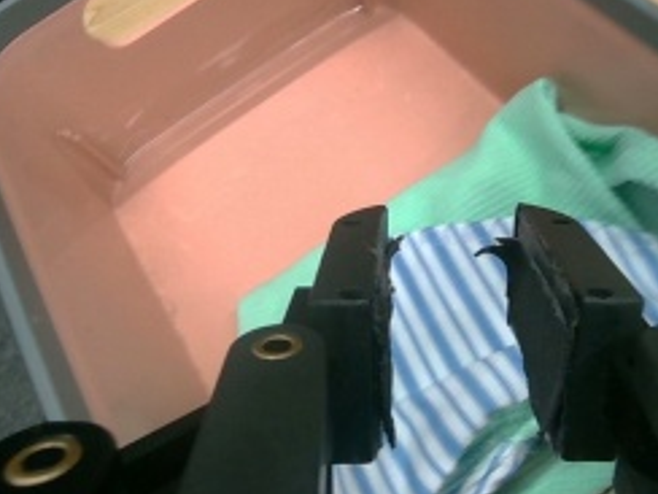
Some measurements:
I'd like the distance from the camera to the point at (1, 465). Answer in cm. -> around 6.3 centimetres
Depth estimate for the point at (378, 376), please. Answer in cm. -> around 8.2 centimetres
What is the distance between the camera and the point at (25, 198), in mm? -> around 222 millimetres
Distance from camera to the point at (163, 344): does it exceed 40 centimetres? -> no
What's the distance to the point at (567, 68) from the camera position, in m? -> around 0.199 metres
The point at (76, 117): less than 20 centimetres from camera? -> no
